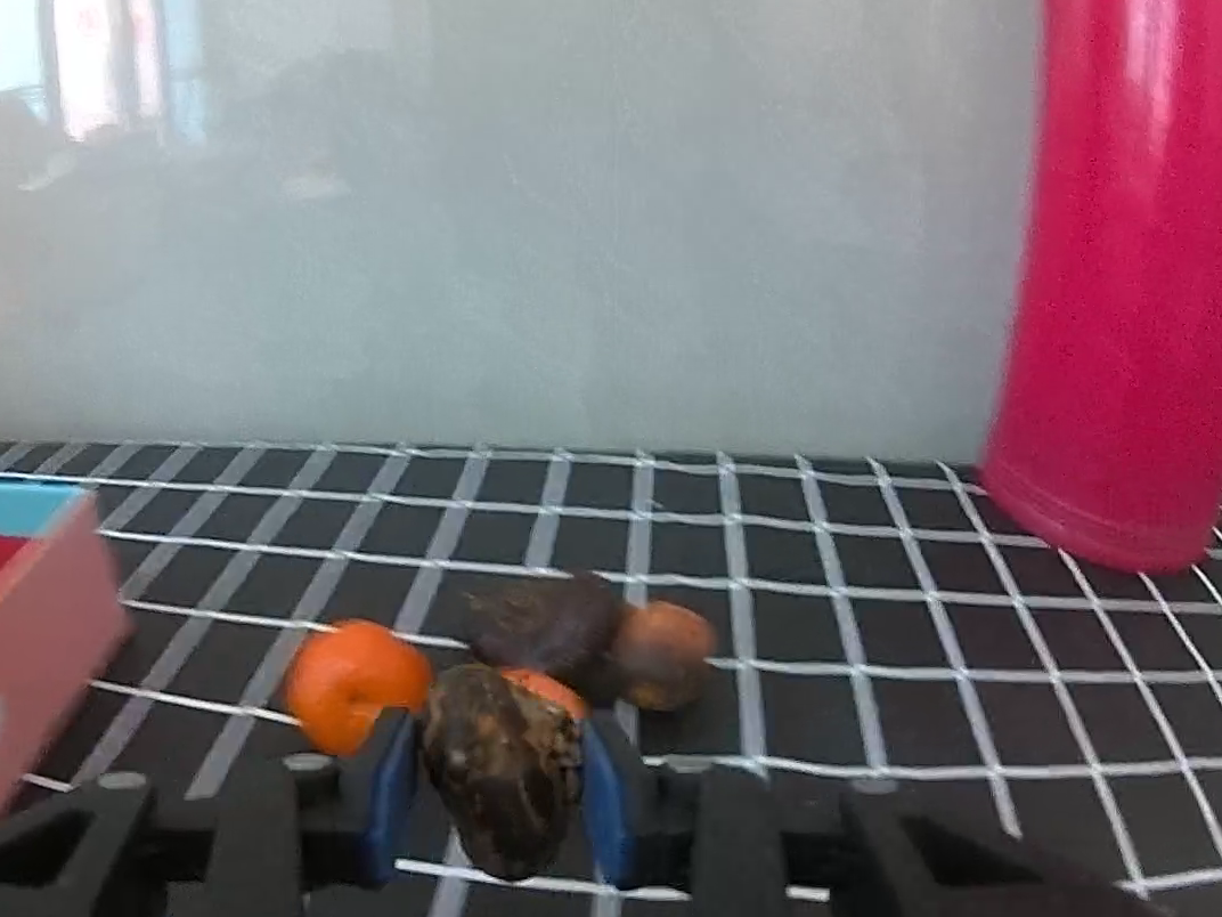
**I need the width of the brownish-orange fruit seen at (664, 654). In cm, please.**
About 3.0 centimetres.

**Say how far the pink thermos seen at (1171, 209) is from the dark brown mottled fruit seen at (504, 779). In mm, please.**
About 331 millimetres apart.

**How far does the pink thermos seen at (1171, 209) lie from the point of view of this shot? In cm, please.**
I'd estimate 23.7 centimetres.

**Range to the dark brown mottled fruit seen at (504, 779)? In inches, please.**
Estimated at 4.6 inches.

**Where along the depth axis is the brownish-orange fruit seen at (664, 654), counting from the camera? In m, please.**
0.240 metres from the camera.

